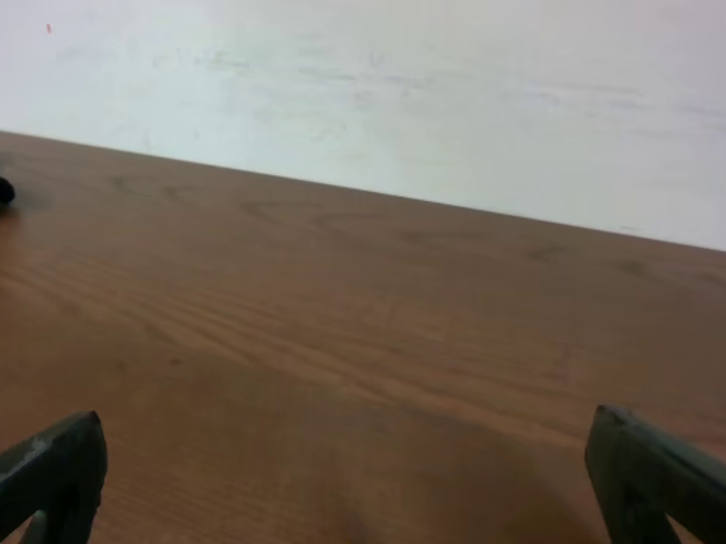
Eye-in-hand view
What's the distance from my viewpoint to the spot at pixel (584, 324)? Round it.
approx. 41 cm

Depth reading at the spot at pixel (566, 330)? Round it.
approx. 40 cm

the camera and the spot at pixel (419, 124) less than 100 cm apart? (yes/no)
yes

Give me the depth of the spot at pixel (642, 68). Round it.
approx. 49 cm

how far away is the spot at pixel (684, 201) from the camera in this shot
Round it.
approx. 53 cm

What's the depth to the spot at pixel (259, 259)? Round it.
approx. 48 cm

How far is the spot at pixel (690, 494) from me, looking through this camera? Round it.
approx. 7 cm

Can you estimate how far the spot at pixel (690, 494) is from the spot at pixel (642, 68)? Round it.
approx. 53 cm

